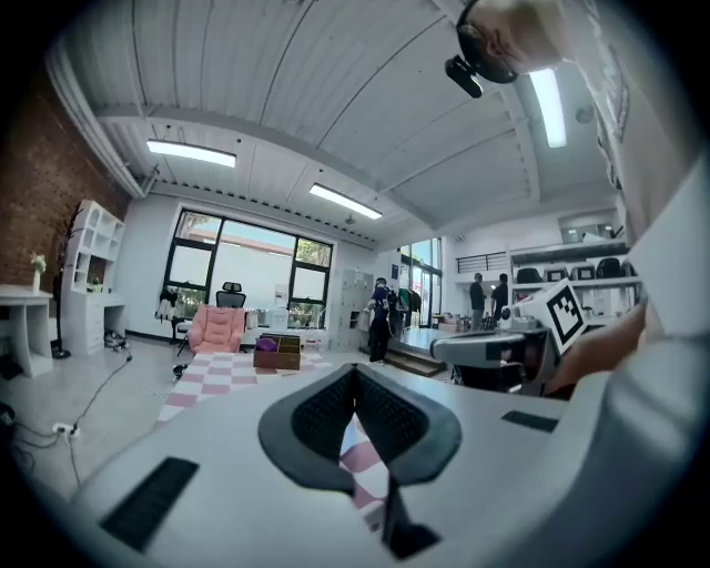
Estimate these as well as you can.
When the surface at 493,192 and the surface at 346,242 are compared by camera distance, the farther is the surface at 346,242.
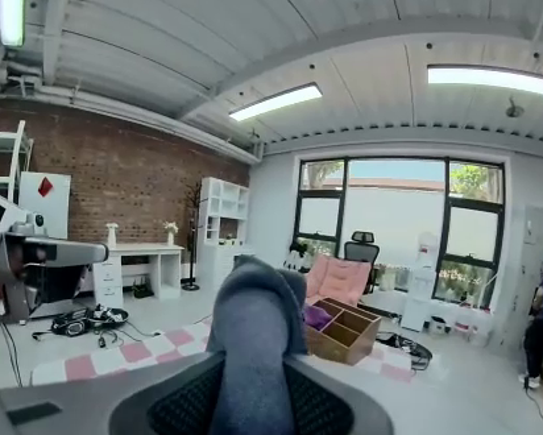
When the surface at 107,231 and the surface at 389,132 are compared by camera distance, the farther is the surface at 389,132.
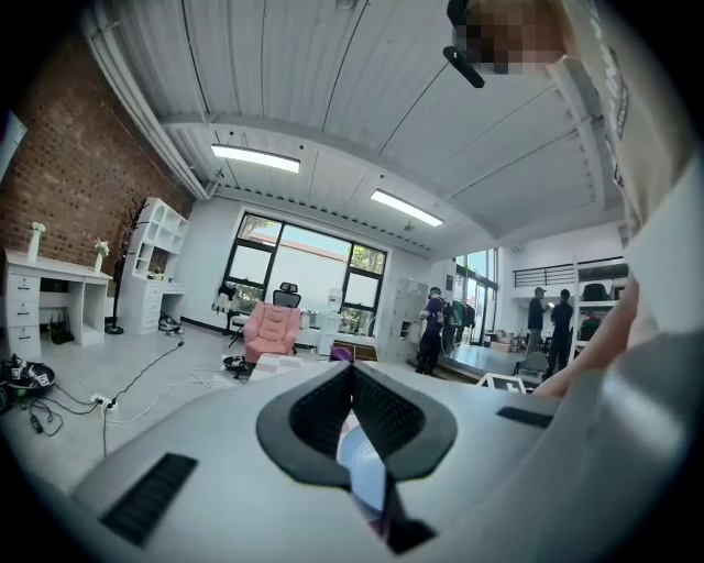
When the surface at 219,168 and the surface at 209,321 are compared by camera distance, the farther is the surface at 209,321.
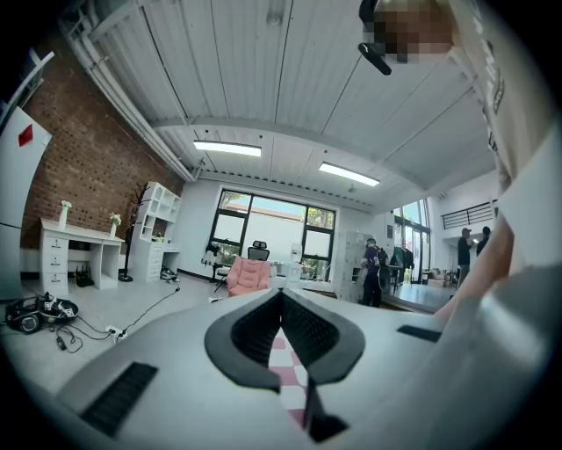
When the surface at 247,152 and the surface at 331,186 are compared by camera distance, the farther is the surface at 331,186.
